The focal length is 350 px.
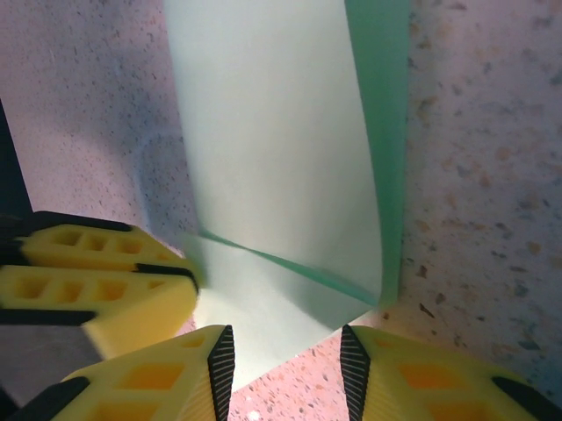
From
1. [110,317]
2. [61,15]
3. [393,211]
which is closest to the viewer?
[393,211]

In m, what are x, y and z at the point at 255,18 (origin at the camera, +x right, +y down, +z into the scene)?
(-0.008, -0.056, 0.098)

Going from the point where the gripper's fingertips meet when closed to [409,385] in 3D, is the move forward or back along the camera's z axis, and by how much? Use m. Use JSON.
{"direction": "back", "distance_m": 0.033}

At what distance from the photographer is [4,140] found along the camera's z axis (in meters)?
0.551

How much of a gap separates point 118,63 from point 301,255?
0.143 meters

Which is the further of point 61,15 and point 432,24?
point 61,15

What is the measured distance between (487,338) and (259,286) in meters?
0.074

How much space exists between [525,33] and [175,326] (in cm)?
13.0

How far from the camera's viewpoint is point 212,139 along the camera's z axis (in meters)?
0.128

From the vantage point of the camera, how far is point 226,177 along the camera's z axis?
128mm

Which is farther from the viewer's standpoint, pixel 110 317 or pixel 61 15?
pixel 61 15

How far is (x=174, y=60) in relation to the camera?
5.29 inches

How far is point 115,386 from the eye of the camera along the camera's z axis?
0.061 metres

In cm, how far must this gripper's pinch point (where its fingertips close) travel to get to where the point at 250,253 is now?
4.0

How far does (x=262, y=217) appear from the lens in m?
0.117

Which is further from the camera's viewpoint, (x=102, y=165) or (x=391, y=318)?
(x=102, y=165)

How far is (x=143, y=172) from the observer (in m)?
0.185

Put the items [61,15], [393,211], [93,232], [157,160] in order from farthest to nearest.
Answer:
[61,15], [157,160], [93,232], [393,211]

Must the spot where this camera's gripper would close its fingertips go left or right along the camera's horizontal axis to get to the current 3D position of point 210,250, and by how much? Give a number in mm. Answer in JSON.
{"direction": "left", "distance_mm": 32}

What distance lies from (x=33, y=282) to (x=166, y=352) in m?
0.071

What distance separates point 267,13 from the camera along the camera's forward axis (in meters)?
0.094

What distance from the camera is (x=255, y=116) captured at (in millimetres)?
108

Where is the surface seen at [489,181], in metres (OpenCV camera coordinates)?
(0.040, -0.006, 0.066)

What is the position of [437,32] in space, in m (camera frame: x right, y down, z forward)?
(0.030, -0.035, 0.066)

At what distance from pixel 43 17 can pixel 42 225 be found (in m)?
0.198

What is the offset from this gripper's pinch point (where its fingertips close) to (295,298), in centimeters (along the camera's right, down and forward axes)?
(0.3, -0.7, 2.0)
